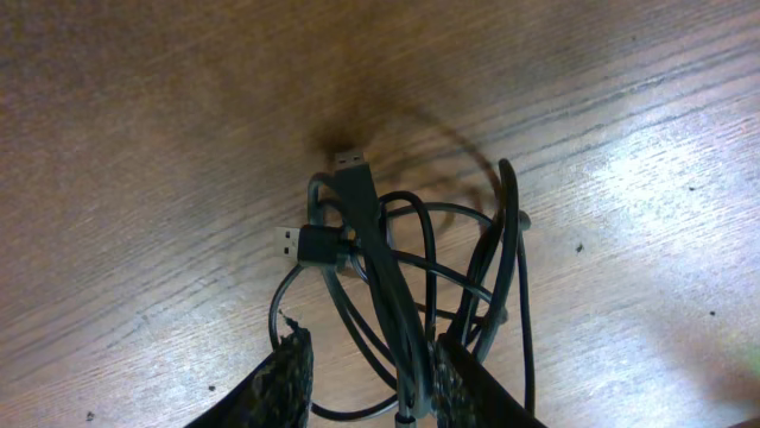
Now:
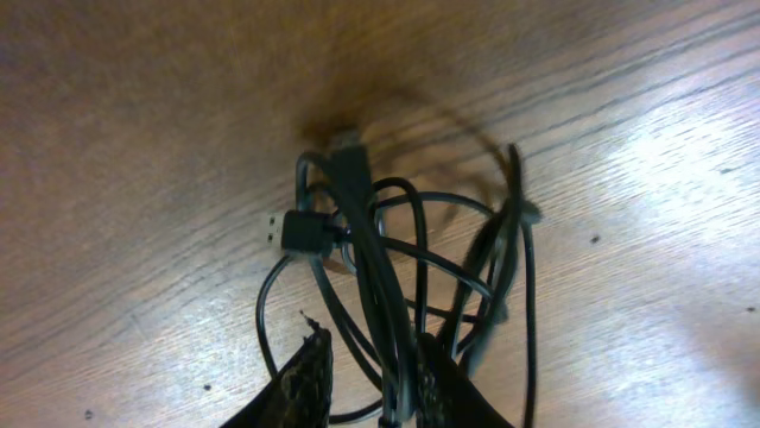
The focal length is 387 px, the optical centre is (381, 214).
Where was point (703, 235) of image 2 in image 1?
[673, 246]
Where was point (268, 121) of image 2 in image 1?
[290, 134]
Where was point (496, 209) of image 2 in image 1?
[492, 218]
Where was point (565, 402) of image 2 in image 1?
[548, 400]
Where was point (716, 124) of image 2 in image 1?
[684, 148]
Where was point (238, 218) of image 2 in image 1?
[254, 223]
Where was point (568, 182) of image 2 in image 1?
[556, 196]
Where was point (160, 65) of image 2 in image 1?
[192, 80]
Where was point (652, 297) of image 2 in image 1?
[628, 302]
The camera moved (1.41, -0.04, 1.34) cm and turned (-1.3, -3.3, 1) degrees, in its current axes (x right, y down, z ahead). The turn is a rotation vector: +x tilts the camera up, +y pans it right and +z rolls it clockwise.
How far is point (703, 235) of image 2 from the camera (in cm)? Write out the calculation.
In image 1: (673, 246)
Lens distortion: small
With the camera's turn undone = (673, 246) rotated by (1.3, 3.3, -1) degrees = (710, 233)
Shift in x = 710 - 703 = 7 px, too small to triangulate
Depth: about 19.1 cm
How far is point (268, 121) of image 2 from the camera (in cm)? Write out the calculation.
In image 1: (290, 134)
Lens distortion: small
With the camera's turn undone = (290, 134) rotated by (1.3, 3.3, -1) degrees = (311, 127)
Shift in x = 311 - 268 = 43 px
Pixels from centre = 311 - 381 = -70 px
Depth = (focal length * move right - pixels from centre * move ahead) / shift = (387 * 1.41 - (-70) * 1.34) / 43 = (545.67 - (-93.8)) / 43 = 639.47 / 43 = 14.9 cm
